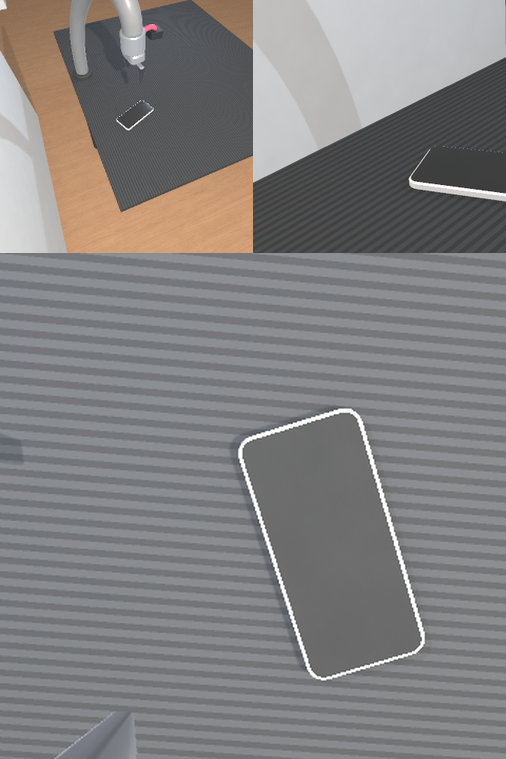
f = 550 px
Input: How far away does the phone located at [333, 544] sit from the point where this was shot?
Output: 12.7 in.
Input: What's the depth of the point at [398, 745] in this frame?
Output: 13.3 in.
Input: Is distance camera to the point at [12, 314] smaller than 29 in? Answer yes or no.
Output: Yes.
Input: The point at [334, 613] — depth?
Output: 12.8 in.
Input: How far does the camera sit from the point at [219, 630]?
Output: 13.6 in.
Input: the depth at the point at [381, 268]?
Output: 12.2 in.
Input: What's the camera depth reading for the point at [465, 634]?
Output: 12.8 in.
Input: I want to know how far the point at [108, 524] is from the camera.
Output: 13.6 in.
